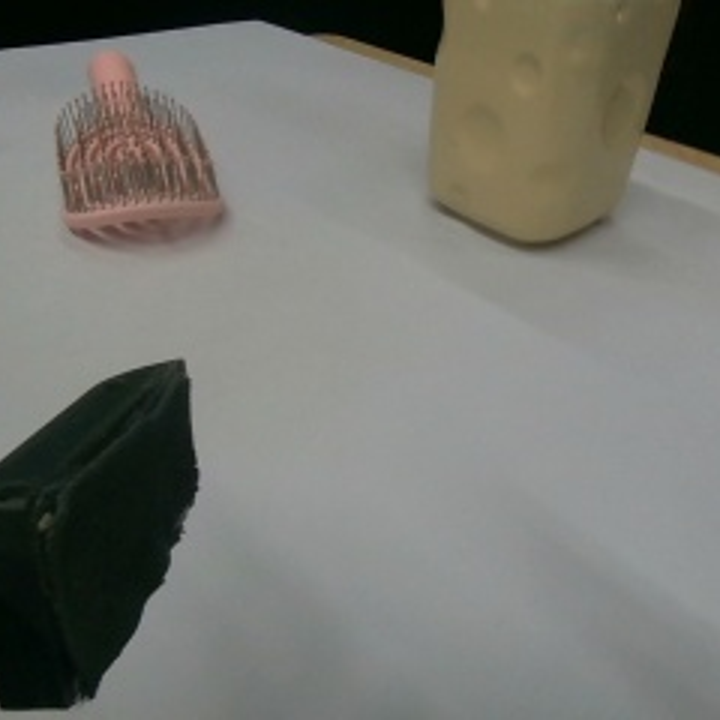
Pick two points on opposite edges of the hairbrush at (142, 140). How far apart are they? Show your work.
Real size ≈ 7.0 cm
Endpoints: (58, 152), (200, 132)
Size in the image = √((200 - 58)² + (152 - 132)²) = 143 px
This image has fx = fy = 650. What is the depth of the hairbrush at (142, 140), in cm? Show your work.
Distance = focal length × real size / size in the image = 650 × 7.0 / 143 = 31.8 cm
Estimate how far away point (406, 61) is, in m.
0.583
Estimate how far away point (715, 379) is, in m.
0.243
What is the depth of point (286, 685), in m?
0.143
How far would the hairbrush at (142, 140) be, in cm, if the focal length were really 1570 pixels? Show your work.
Distance = focal length × real size / size in the image = 1570 × 7.0 / 143 = 76.9 cm
